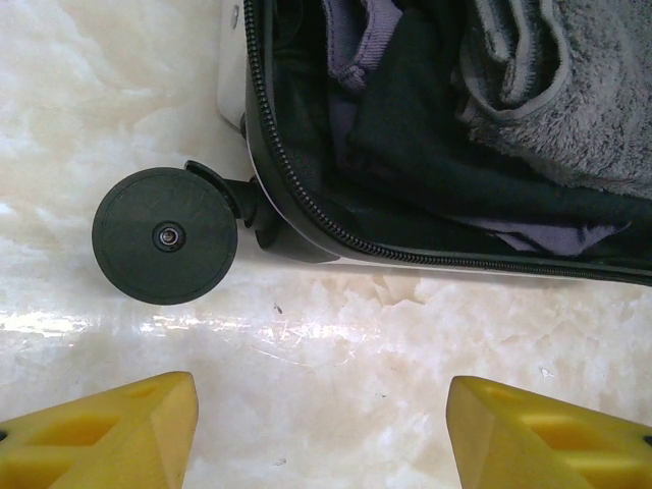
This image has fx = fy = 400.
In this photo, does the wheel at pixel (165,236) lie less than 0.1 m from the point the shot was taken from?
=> No
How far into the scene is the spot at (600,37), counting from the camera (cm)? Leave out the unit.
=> 15.2
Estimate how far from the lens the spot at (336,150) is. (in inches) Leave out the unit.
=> 8.4
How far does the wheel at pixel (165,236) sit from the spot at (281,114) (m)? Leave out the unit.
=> 0.068
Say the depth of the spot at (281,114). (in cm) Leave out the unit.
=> 15.5
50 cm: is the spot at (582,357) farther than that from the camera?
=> No
